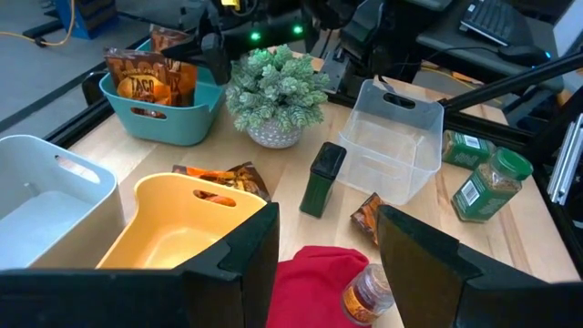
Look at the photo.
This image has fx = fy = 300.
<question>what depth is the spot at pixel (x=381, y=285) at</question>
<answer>270 millimetres</answer>
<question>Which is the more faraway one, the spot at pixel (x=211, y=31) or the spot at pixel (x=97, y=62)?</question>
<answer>the spot at pixel (x=97, y=62)</answer>
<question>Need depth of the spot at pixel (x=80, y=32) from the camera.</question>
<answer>2319 millimetres</answer>
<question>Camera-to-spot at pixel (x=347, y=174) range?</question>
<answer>419 millimetres</answer>
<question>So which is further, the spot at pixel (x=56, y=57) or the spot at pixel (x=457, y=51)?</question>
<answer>the spot at pixel (x=56, y=57)</answer>
